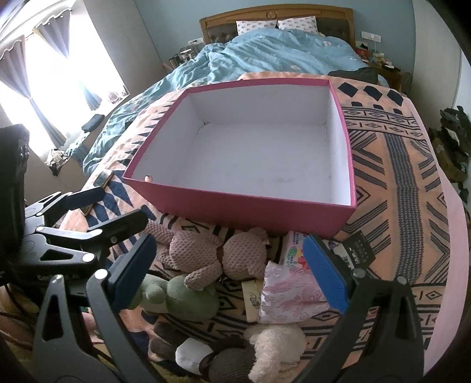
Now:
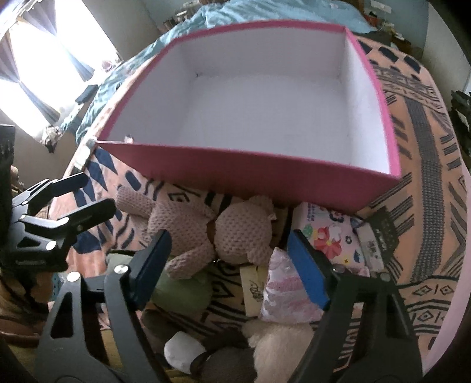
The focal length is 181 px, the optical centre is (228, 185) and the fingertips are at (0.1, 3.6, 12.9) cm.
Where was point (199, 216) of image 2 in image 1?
[210, 243]
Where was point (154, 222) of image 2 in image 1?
[176, 246]
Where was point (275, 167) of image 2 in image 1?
[267, 206]
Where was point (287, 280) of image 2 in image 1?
[277, 284]
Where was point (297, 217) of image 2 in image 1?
[285, 242]
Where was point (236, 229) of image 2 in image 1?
[239, 251]
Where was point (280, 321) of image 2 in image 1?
[274, 320]
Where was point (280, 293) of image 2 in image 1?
[273, 294]
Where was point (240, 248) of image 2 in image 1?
[242, 264]
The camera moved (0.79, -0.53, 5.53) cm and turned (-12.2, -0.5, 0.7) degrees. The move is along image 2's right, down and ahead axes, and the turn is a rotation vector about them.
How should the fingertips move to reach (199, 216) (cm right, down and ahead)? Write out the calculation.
Same point in image 1: (210, 243)
Lens distortion: small
With the camera's turn undone = (210, 243) rotated by (12.2, 0.5, -0.7) degrees = (213, 203)
Parallax in x = 213 - 199 = 14 px
Pixels from centre = 213 - 228 = -15 px
Depth = (focal length * move right - pixels from centre * move ahead) / parallax = (181 * 0.79 - (-15) * 5.53) / 14 = (142.99 - (-82.95)) / 14 = 225.94 / 14 = 16.1 cm
Right of the camera ≈ -2.7 cm
Down from the camera ≈ 2.9 cm
Offset = (right, down, depth) - fingertips = (-2.7, 2.9, 16.1) - (0.1, 3.6, 12.9) = (-2.8, -0.7, 3.2) cm
Between the fingers? no
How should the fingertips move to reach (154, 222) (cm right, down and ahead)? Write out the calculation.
Same point in image 1: (176, 246)
Lens distortion: small
With the camera's turn undone = (176, 246) rotated by (12.2, 0.5, -0.7) degrees = (181, 206)
Parallax in x = 181 - 154 = 27 px
Pixels from centre = 181 - 228 = -47 px
Depth = (focal length * move right - pixels from centre * move ahead) / parallax = (181 * 0.79 - (-47) * 5.53) / 27 = (142.99 - (-259.91)) / 27 = 402.9 / 27 = 14.9 cm
Right of the camera ≈ -6.6 cm
Down from the camera ≈ 3.3 cm
Offset = (right, down, depth) - fingertips = (-6.6, 3.3, 14.9) - (0.1, 3.6, 12.9) = (-6.7, -0.3, 2.0) cm
Between the fingers? no
